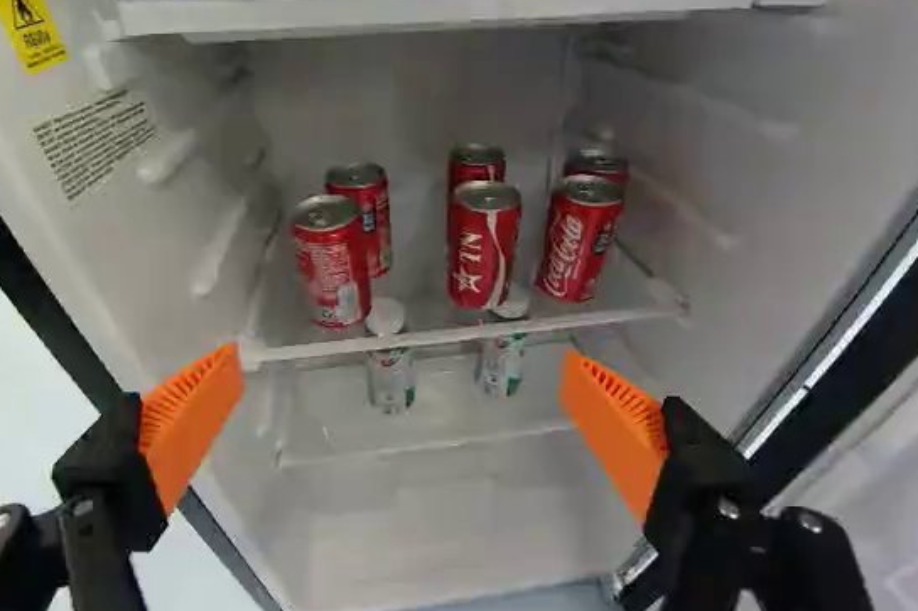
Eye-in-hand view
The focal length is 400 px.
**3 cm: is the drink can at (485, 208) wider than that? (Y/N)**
Y

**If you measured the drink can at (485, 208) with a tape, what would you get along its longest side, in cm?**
10.8 cm

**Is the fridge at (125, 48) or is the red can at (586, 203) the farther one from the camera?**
The red can

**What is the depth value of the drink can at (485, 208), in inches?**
12.2 in

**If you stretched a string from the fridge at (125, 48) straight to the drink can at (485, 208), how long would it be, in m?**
0.242 m

